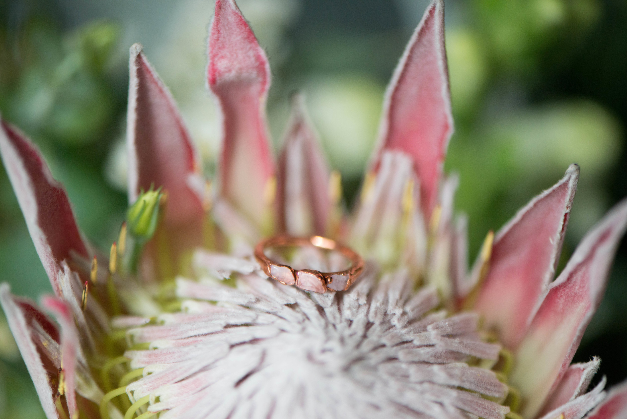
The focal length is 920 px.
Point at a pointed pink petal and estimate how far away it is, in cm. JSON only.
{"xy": [526, 259], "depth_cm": 18.1}
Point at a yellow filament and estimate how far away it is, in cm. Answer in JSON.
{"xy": [481, 270], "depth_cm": 18.5}
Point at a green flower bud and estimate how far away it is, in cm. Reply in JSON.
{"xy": [144, 214], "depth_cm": 17.7}
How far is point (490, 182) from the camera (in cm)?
22.7
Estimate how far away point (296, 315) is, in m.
0.165
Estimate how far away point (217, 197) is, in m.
0.193
